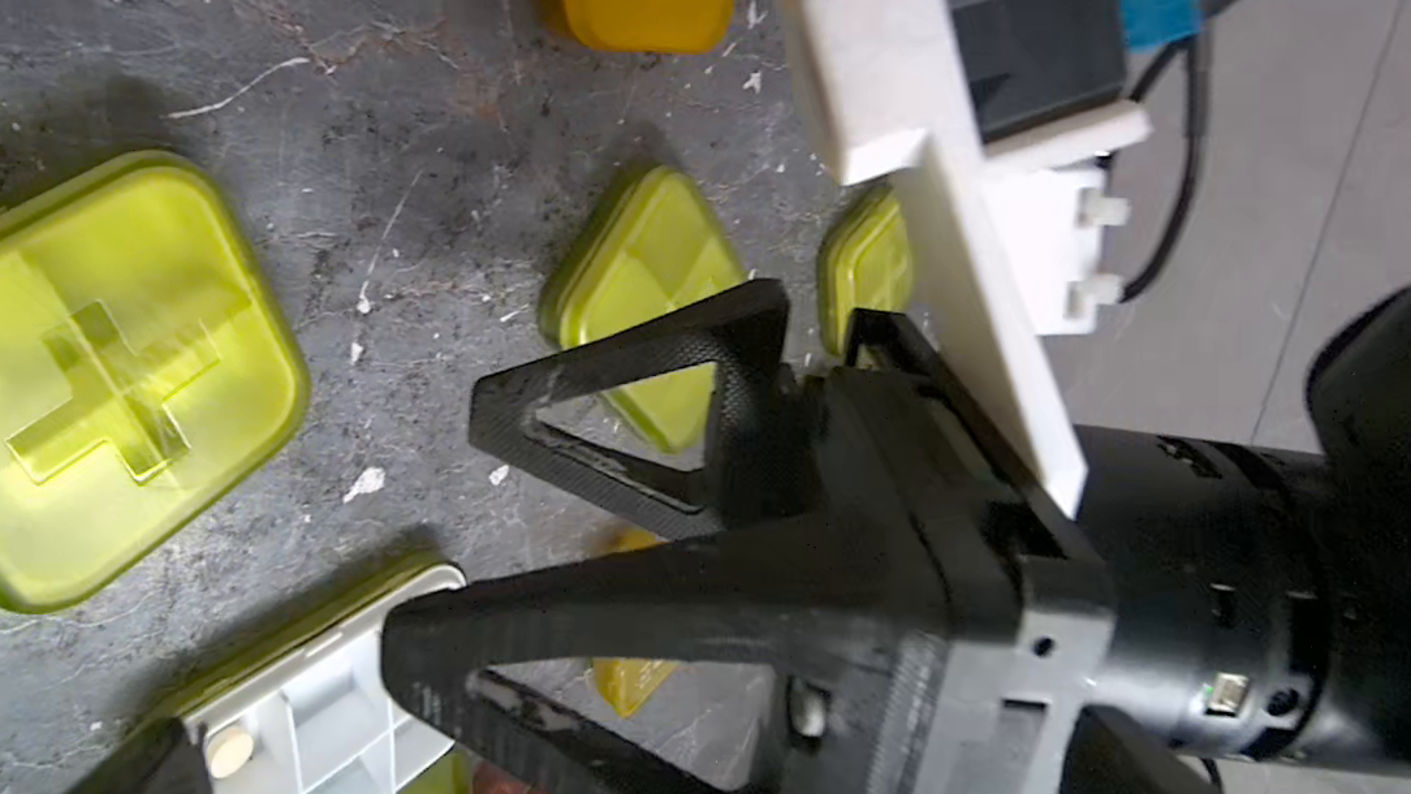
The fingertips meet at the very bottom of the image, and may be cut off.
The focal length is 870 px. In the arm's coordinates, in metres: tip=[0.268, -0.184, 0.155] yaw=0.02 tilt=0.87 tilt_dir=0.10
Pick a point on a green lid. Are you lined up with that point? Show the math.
Green lid: at (648, 260)
Spot straight below the gripper: (148, 387)
Error right in the picture ~ 0.149 m
Error up in the picture ~ -0.022 m, ignoring height (the point only appears above the landing spot because of the viewpoint)
Picture right, in the arm's axes = (cos(yaw), sin(yaw)) = (cos(0.02), sin(0.02)) = (1.000, 0.020)
Picture up, in the arm's axes = (-sin(yaw), cos(yaw)) = (-0.020, 1.000)
Move = error right * picture right + error up * picture up = 0.149 * (1.000, 0.020) + (-0.022) * (-0.020, 1.000) = (0.149, -0.019) m
Goal = tip + move = (0.268, -0.184) + (0.149, -0.019) = (0.417, -0.203) m
Length of the move = sqrt(0.149**2 + (-0.019)**2) = 0.150 m
Lined up (within 0.02 m)? 0.150 >= 0.02, so no
